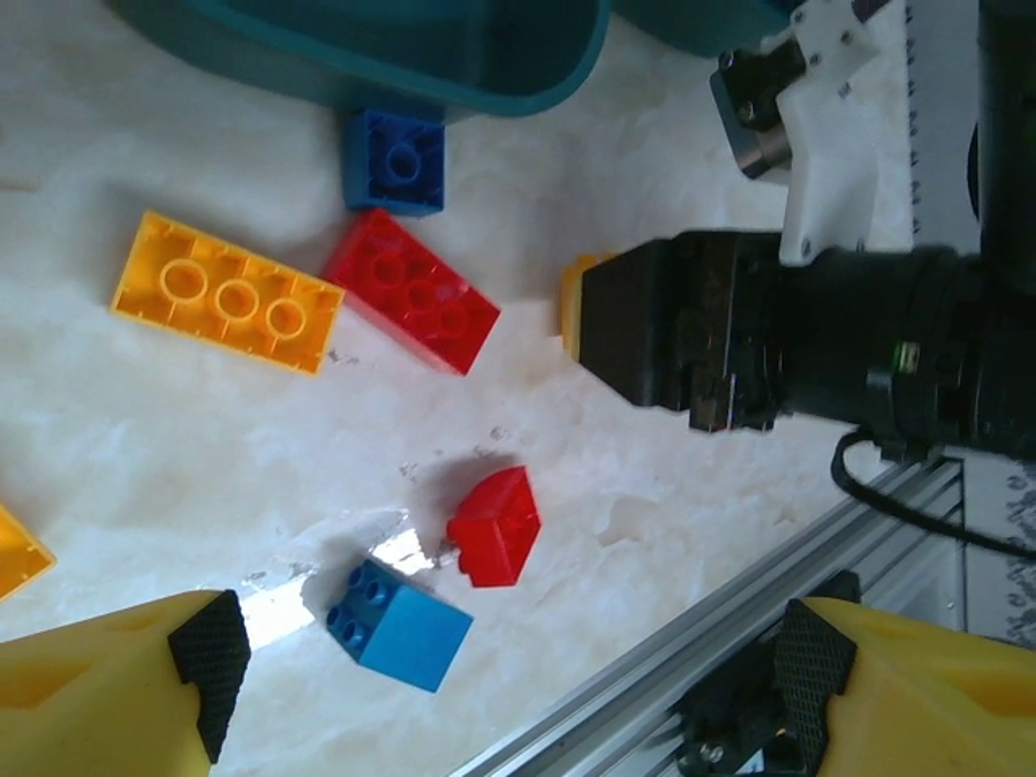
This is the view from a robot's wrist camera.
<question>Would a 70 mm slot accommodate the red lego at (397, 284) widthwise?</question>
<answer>yes</answer>
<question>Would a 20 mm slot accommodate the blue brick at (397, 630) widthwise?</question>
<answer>no</answer>
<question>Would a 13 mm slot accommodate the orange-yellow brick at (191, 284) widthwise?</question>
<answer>no</answer>
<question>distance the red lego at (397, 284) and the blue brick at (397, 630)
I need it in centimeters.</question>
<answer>12.6 cm</answer>
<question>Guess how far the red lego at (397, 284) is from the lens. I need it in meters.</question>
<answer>0.231 m</answer>
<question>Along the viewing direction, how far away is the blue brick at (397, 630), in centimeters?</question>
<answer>23.0 cm</answer>
